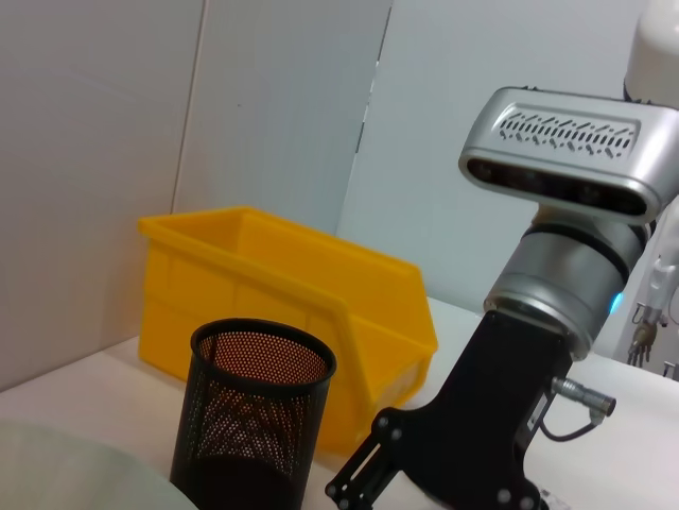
The spot at (15,55) is it farther from camera than the spot at (49,494)?
Options: Yes | No
Answer: Yes
At what distance from the camera does the spot at (406,33) appear?
Options: 3936 millimeters | 2367 millimeters | 1423 millimeters | 856 millimeters
Answer: 856 millimeters
Compute the depth of the spot at (382,305) in camera coordinates.
Options: 1117 millimeters | 552 millimeters
Answer: 552 millimeters
The spot at (337,36) — depth?
Options: 745 millimeters | 1460 millimeters
Answer: 745 millimeters
Find the depth of the spot at (94,241).
Options: 492 millimeters | 756 millimeters | 1787 millimeters | 1162 millimeters
Answer: 492 millimeters
Distance of the spot at (80,217) from the lens?
Options: 1629 millimeters | 1076 millimeters | 711 millimeters | 470 millimeters
Answer: 470 millimeters
